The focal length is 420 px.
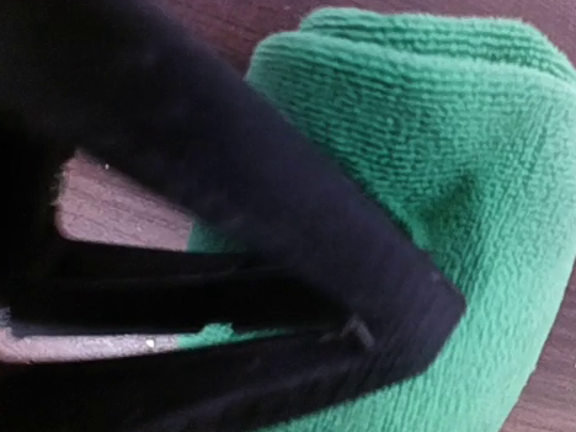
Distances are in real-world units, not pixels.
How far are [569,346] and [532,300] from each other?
89mm

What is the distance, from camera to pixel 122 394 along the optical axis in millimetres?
40

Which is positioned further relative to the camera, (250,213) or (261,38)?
(261,38)

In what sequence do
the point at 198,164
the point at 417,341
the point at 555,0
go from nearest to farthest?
the point at 198,164, the point at 417,341, the point at 555,0

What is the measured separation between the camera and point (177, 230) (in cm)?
12.4

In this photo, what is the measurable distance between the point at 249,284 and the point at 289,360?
0.063 feet

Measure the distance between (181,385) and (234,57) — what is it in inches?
4.11

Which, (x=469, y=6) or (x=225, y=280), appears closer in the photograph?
(x=225, y=280)

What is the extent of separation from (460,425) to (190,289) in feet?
0.16

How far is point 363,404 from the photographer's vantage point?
60mm

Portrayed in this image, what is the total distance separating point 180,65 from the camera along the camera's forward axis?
0.080ft

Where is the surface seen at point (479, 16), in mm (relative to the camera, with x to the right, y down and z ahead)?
(62, -66, 117)

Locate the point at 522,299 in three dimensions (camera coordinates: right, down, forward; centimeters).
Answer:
(3.7, 1.3, 5.8)

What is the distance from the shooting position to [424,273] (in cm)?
4.6

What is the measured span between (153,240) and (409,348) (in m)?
0.09

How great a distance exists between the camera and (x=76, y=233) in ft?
0.41

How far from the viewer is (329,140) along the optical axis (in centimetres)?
6.2

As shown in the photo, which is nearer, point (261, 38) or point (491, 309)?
point (491, 309)

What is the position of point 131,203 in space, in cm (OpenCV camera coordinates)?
(-4.9, -0.4, 12.5)

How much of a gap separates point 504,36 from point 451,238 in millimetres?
34

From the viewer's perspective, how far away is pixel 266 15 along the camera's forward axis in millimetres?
121

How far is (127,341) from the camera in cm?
13.0

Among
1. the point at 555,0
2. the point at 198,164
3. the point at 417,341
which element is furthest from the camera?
the point at 555,0
